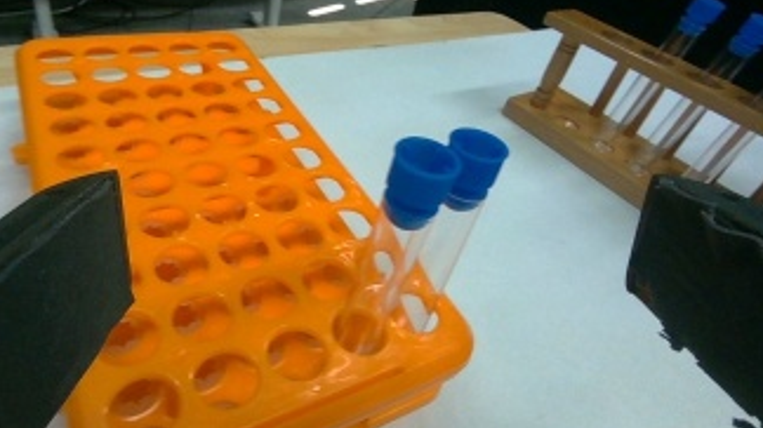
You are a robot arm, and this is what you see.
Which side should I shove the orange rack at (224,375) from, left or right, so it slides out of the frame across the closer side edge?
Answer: Right.
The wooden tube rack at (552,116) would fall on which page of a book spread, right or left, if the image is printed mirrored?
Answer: Left.
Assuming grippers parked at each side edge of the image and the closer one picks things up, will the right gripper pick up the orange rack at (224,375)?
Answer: No.
